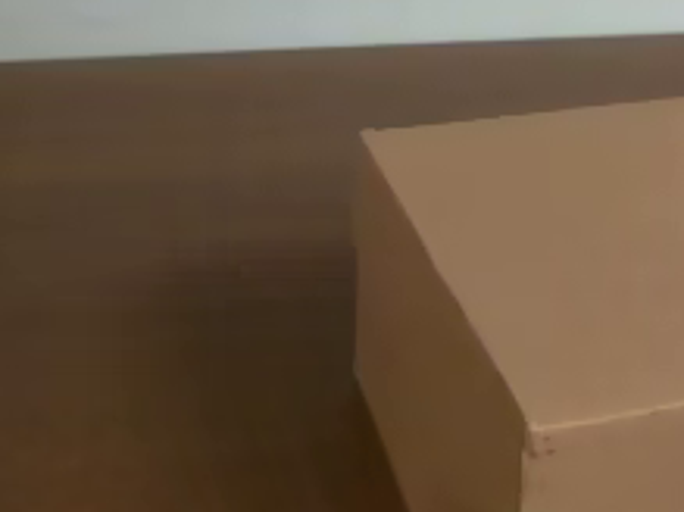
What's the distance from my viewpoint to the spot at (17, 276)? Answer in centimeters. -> 42.9 centimeters
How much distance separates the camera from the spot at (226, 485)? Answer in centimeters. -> 33.6 centimeters
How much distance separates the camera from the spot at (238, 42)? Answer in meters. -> 0.625 meters
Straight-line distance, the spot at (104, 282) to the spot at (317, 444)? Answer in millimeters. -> 128 millimeters
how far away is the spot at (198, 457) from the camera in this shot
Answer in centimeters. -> 34.6 centimeters
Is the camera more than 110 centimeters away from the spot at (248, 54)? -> No
